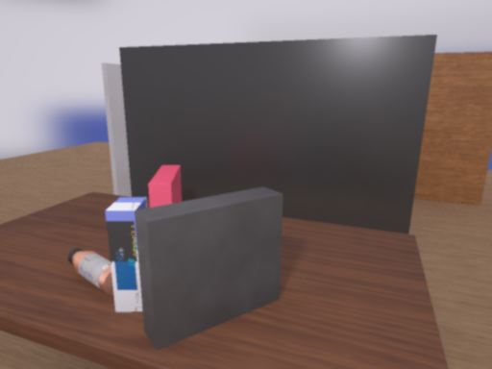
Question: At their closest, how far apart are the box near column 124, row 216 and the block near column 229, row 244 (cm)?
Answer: Around 4.1 cm.

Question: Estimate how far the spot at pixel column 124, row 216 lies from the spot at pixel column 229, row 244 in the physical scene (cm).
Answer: Around 15.1 cm.

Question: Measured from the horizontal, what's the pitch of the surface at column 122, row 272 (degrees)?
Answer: Around 90°.

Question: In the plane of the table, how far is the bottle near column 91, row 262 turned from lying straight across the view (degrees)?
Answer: Around 40°.

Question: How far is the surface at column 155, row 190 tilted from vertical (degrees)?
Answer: Around 0°.

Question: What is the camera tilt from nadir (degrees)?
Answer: Around 75°.

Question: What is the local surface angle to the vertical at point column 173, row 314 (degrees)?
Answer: Around 0°.

